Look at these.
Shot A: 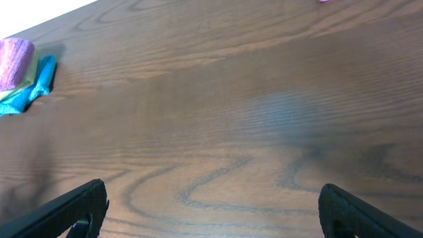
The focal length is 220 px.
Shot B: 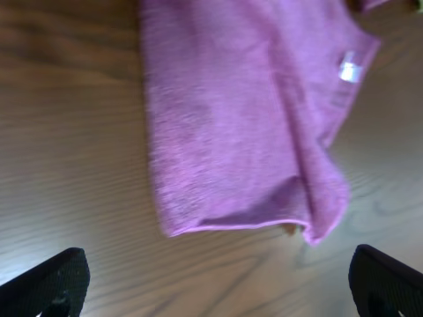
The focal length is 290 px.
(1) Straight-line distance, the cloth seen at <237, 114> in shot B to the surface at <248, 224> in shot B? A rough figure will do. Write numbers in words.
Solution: One hundred millimetres
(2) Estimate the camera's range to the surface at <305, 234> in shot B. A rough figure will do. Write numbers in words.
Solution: Three hundred three millimetres
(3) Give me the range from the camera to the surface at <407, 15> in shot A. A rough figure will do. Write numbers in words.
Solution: Three hundred two millimetres
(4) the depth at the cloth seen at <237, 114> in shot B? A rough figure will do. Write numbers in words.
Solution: Two hundred fifty-one millimetres
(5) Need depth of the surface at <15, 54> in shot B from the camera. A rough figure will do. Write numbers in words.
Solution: One hundred sixty-three millimetres
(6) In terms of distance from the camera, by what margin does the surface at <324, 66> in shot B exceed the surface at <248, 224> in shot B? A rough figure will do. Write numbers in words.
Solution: Forty-four millimetres
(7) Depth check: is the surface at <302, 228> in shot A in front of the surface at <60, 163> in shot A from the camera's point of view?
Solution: Yes
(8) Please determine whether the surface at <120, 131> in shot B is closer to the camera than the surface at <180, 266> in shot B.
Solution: Yes
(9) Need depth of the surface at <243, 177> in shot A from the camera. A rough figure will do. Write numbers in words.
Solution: Two hundred eighty-six millimetres
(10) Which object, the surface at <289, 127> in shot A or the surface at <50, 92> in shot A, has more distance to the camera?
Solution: The surface at <50, 92> in shot A
